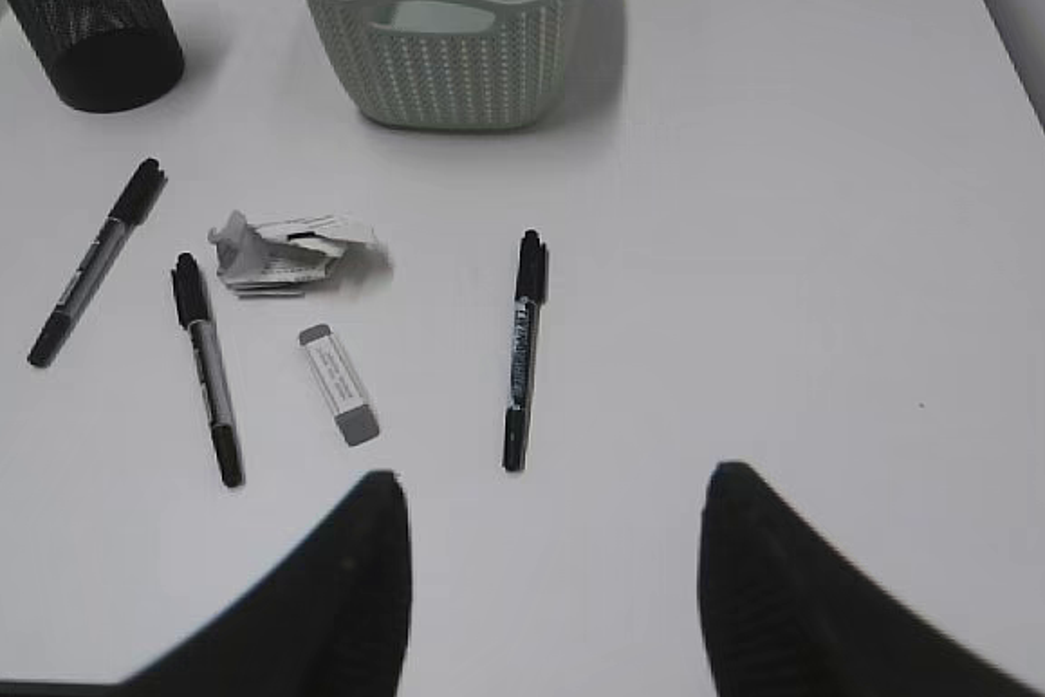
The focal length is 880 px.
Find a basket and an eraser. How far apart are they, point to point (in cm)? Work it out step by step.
Basket: at (443, 40), depth ≈ 45.5 cm
Eraser: at (342, 387), depth ≈ 39.3 cm
Offset in the image plane ≈ 17.8 cm
Depth offset = 45.5 - 39.3 = 6.2 cm
Straight-line distance = √(offset in the image plane² + depth offset²) = √(17.8² + 6.2²) = 18.8 cm
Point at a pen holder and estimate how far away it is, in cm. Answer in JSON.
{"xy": [94, 26], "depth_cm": 49.3}
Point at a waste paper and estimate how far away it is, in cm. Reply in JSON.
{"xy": [293, 255], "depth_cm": 44.4}
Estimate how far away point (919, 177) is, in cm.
49.2
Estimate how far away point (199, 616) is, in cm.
34.1
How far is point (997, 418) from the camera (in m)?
0.395
